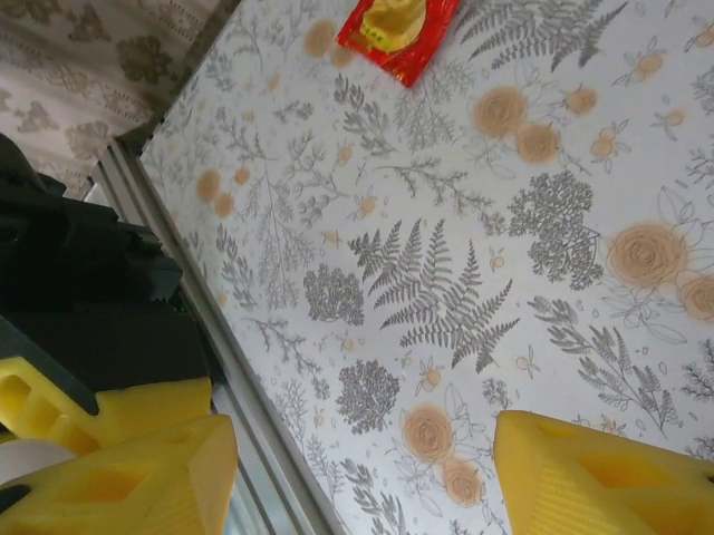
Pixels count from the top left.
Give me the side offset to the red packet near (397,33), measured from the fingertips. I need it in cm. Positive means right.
3

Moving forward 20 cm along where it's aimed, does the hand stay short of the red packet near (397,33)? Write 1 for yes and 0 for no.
1

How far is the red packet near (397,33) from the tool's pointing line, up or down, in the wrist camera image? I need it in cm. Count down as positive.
-10

